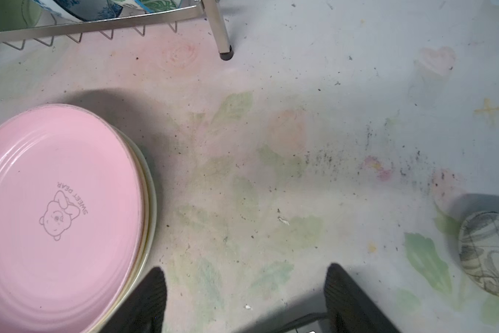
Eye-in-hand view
If a curtain were drawn across the photo starting from the left edge, would the pink plate at (42, 234) be hidden before the centre is?
1. no 2. yes
2. yes
Does the pink plate at (42, 234) appear somewhere other than left of the photo's centre?
1. no 2. yes
1. no
